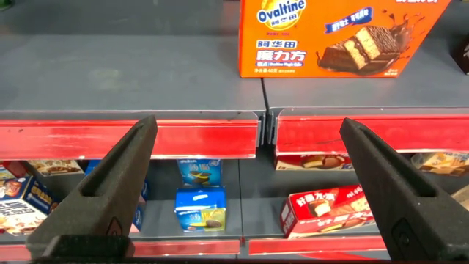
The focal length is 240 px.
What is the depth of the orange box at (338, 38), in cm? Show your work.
True size ≈ 17.5 cm
Edge pixels: (239, 38), (423, 38)
Size in the image = 423 − 239 = 184 px
Distance from the camera = focal length × true size / size in the image = 240 × 17.5 / 184 = 22.8 cm
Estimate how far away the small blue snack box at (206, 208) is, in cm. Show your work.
True size ≈ 9.8 cm
Edge pixels: (174, 210), (225, 208)
Size in the image = √((225 − 174)² + (210 − 208)²) = 51 px
Distance from the camera = focal length × true size / size in the image = 240 × 9.8 / 51 = 46.1 cm
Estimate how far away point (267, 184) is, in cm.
62.1
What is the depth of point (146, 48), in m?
0.284
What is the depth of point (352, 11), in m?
0.203
